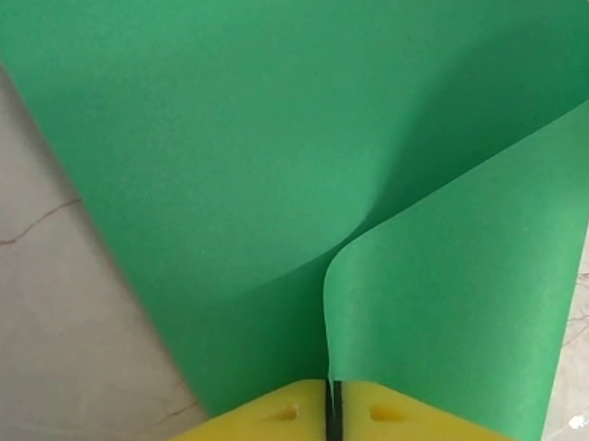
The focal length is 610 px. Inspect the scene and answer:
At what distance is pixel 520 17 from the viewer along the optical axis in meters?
0.11

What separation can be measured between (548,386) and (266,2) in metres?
0.09

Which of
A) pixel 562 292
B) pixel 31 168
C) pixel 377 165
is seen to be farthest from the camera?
pixel 562 292

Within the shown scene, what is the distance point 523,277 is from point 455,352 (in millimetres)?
21

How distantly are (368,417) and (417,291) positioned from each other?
0.03 metres

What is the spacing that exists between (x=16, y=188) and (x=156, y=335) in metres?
0.03

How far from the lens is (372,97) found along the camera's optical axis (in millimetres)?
98

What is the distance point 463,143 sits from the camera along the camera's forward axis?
0.355 ft

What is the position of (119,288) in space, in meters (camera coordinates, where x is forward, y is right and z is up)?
(0.082, -0.023, -0.009)

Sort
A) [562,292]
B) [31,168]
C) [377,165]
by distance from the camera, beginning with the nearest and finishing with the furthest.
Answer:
[31,168]
[377,165]
[562,292]

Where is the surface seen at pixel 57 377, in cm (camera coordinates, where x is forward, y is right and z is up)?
(7.9, -3.0, -2.0)

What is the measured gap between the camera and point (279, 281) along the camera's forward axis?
0.09 m

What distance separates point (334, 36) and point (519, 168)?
0.04m

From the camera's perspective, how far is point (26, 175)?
0.08 m

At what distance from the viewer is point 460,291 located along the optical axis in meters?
0.10

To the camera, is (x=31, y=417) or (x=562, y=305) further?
(x=562, y=305)

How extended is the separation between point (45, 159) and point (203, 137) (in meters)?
0.02

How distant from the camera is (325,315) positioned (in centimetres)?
9.5

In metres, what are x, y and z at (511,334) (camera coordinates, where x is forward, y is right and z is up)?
(0.111, 0.040, -0.021)

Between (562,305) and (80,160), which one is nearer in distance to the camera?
(80,160)

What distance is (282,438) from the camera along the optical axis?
0.07 meters

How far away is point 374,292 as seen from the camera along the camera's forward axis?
9.8 cm
